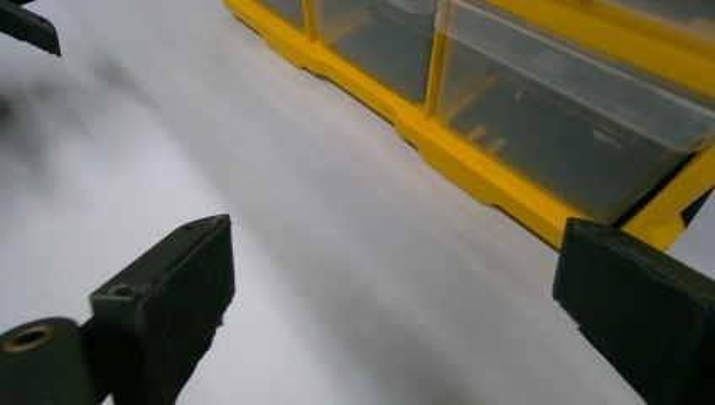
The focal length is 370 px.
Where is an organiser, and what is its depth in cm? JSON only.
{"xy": [567, 115], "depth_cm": 16.0}
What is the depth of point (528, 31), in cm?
14.0
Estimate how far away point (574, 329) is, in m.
0.18
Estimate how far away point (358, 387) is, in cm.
17.1
